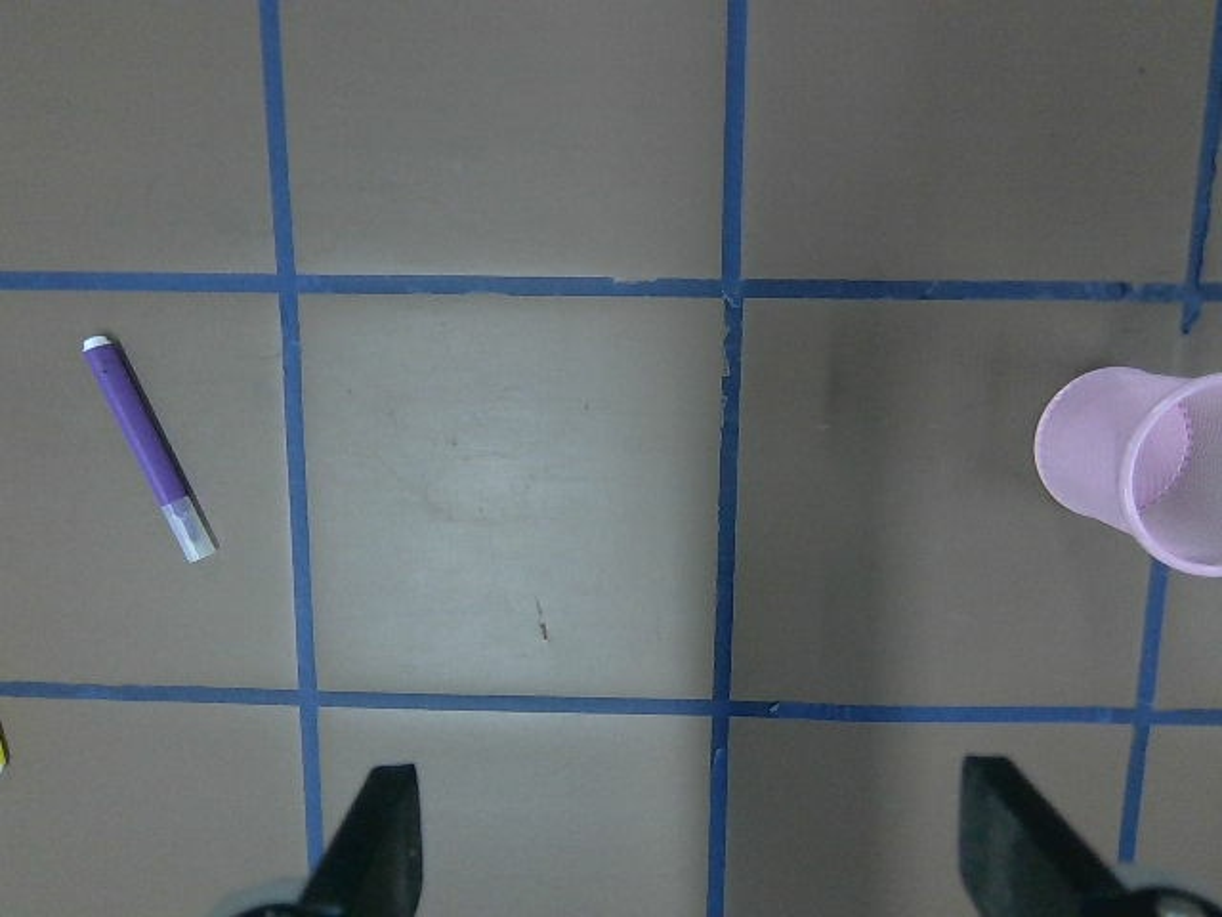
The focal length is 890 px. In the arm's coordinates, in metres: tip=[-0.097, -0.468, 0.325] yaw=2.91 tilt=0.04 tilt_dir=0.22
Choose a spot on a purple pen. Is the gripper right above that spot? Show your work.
Purple pen: pixel (104, 358)
Where the gripper would land: (662, 487)
Error right in the image ≈ -0.300 m
Error up in the image ≈ 0.079 m
Image right, in the arm's axes = (cos(yaw), sin(yaw)) = (cos(2.91), sin(2.91)) = (-0.973, 0.230)
Image up, in the arm's axes = (-sin(yaw), cos(yaw)) = (-0.230, -0.973)
Move = error right × image right + error up × image up = -0.300 × (-0.973, 0.230) + 0.079 × (-0.230, -0.973) = (0.274, -0.146) m
New position = tip + move = (-0.097, -0.468) + (0.274, -0.146) = (0.177, -0.614) m
Distance to move = √(0.274² + (-0.146)²) = 0.310 m
Lined up (within 0.02 m)? 0.310 ≥ 0.02, so no
